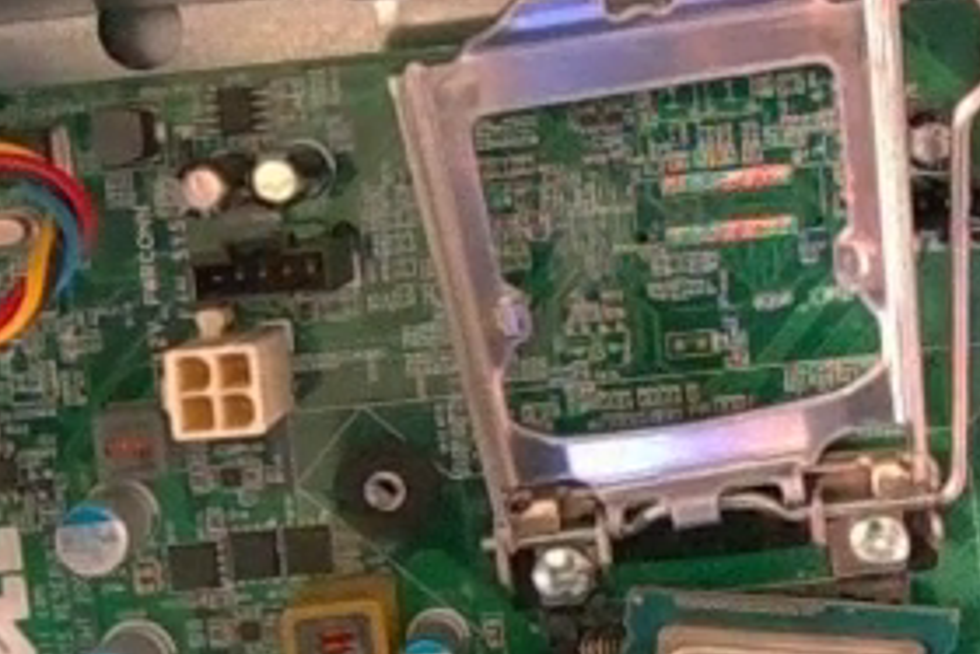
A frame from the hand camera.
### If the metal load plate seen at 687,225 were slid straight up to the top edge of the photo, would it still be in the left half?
No.

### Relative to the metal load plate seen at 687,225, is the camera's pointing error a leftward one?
Yes.

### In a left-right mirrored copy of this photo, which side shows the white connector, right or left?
Right.

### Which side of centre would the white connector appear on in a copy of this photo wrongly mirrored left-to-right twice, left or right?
Left.

